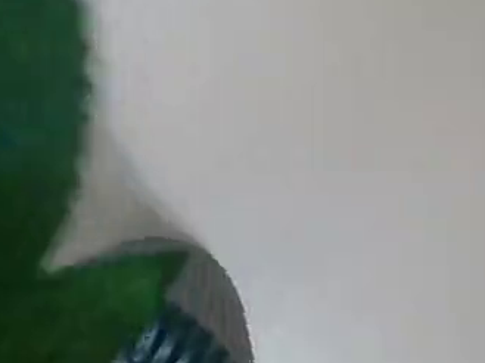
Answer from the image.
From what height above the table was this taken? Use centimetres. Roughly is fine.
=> 34 centimetres
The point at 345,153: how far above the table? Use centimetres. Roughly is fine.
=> 0 centimetres
